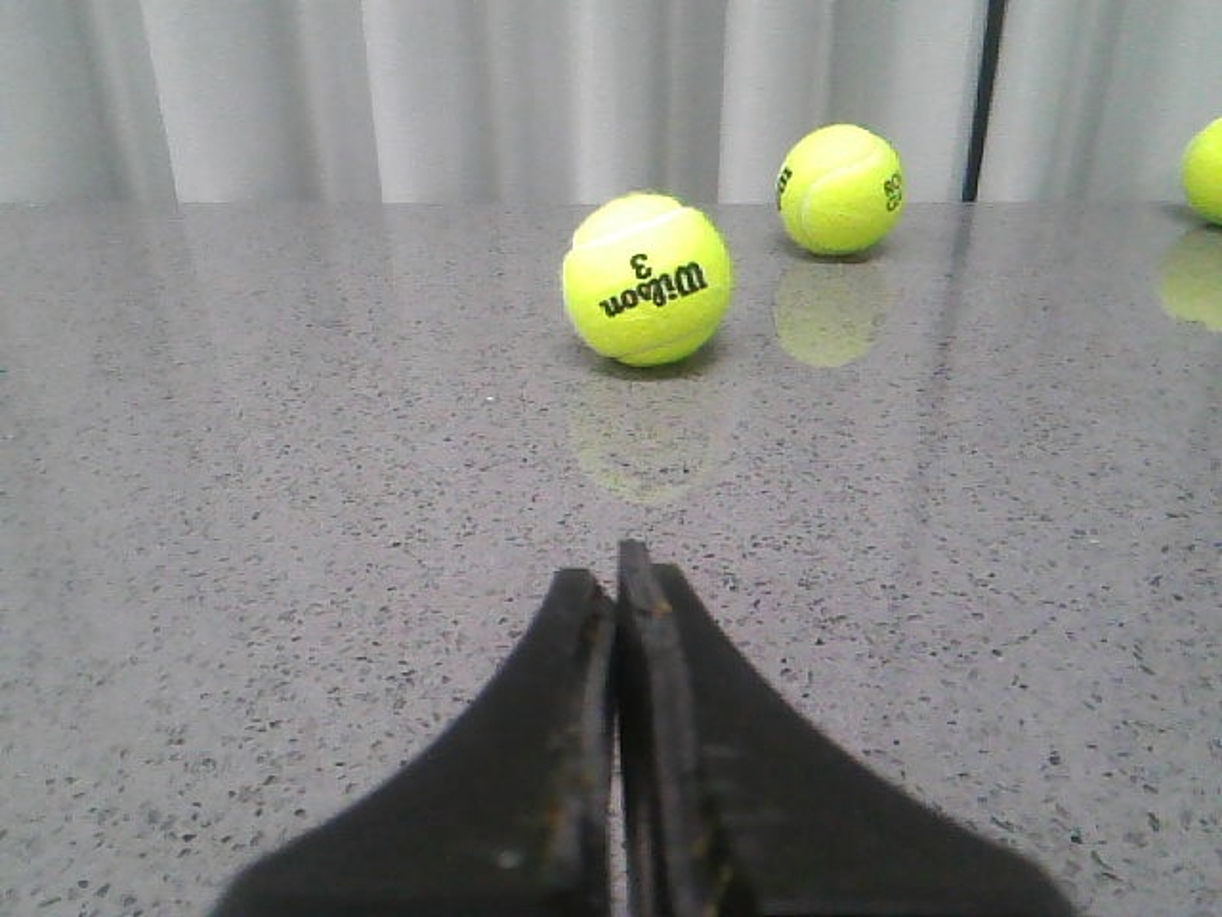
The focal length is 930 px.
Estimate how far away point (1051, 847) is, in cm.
18.0
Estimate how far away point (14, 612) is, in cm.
26.0
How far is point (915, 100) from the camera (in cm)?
61.2
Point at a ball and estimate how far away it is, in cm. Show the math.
Position in the image: (646, 277)
Endpoints: (608, 356), (683, 205)
Size in pixels = √((683 - 608)² + (356 - 205)²) = 169 px
Actual size ≈ 6.8 cm
Distance from the camera = focal length × actual size / size in pixels = 930 × 6.8 / 169 = 37.4 cm
